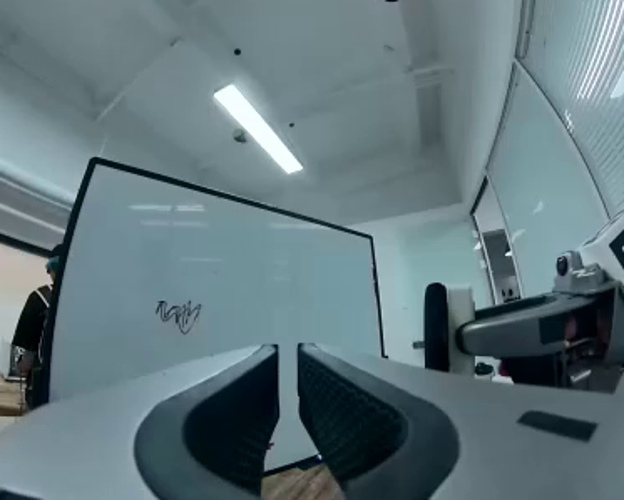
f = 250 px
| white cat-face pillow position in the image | not in view |
